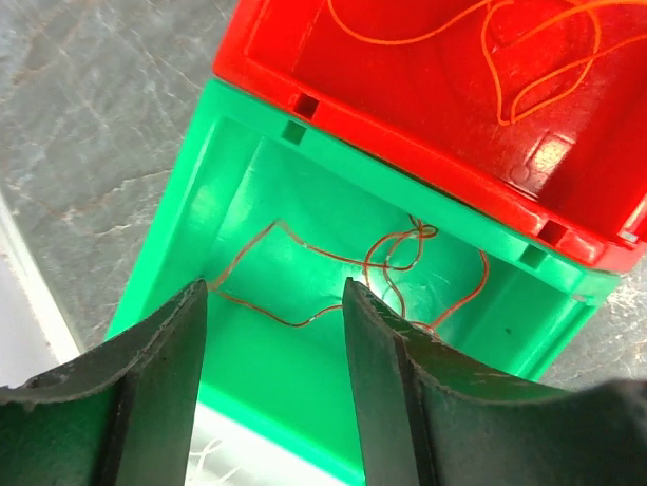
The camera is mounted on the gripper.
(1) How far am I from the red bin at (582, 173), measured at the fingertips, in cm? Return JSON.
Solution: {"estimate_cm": 16.0}
